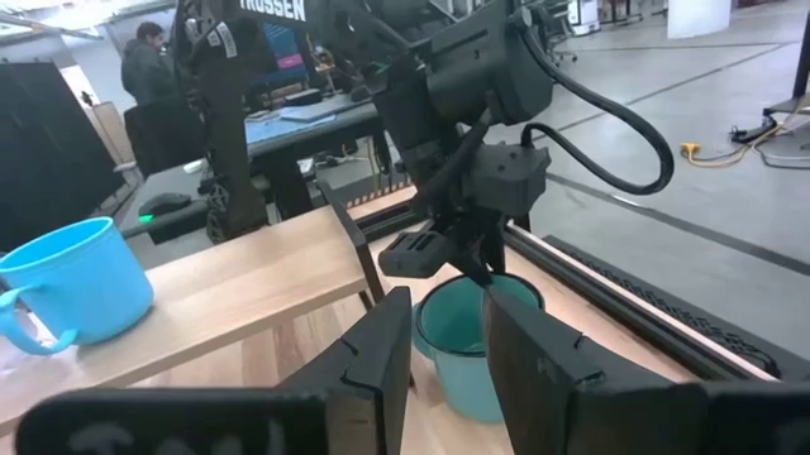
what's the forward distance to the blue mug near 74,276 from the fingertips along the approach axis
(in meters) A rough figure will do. 0.19 meters
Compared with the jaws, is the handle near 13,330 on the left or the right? Left
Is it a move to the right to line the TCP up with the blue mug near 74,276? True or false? False
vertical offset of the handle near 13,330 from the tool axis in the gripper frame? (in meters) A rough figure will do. Down: 0.12 meters
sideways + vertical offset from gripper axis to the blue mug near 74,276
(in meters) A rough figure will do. Left: 0.28 meters, down: 0.09 meters
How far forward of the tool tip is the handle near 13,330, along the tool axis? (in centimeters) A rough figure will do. 15 centimeters
